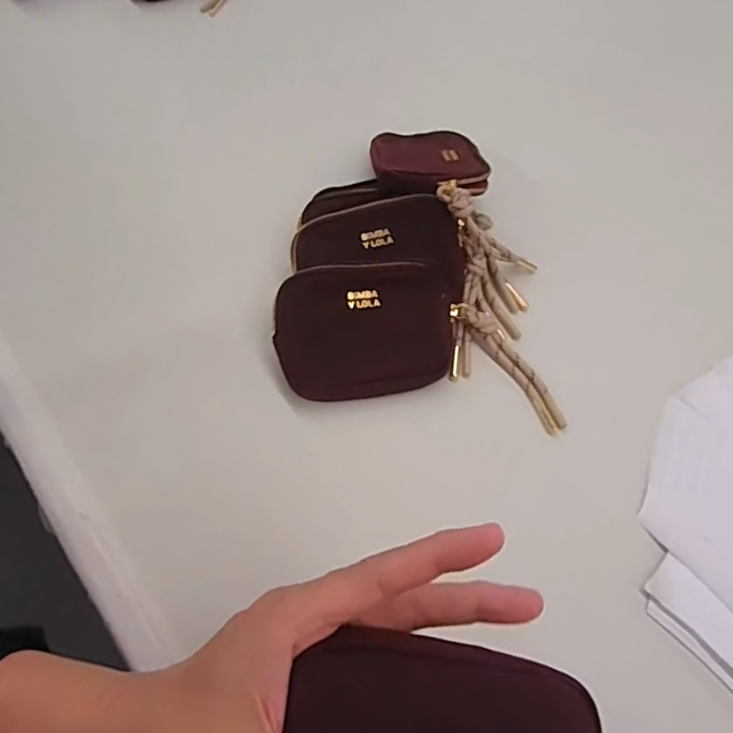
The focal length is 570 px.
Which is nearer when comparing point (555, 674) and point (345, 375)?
point (555, 674)

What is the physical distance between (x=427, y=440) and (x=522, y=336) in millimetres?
107

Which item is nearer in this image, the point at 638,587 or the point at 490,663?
the point at 490,663

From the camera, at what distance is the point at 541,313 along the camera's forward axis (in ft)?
1.412

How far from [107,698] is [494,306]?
324mm

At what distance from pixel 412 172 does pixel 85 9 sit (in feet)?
1.505

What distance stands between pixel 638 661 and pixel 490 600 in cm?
14.8

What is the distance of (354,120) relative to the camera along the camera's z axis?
28.15 inches

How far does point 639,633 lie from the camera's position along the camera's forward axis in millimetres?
325

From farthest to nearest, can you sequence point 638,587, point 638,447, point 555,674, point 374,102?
point 374,102 > point 638,447 > point 638,587 > point 555,674

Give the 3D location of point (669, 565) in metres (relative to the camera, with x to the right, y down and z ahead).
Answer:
(0.174, 0.113, 0.338)

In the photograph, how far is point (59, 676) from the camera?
0.233 metres

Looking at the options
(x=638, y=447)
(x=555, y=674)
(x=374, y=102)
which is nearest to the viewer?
(x=555, y=674)

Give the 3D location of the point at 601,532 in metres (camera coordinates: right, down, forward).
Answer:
(0.139, 0.097, 0.348)

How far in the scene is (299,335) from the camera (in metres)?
0.375

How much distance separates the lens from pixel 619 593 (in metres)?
0.334

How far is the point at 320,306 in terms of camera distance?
14.88 inches

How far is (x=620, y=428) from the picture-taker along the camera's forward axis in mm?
377

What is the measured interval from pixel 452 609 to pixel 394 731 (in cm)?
4.7

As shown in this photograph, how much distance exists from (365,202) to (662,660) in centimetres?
33.0

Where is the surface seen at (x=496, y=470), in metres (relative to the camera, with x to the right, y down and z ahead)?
(0.083, 0.065, 0.369)

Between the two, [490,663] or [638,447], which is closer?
[490,663]

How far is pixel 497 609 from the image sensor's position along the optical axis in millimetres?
232
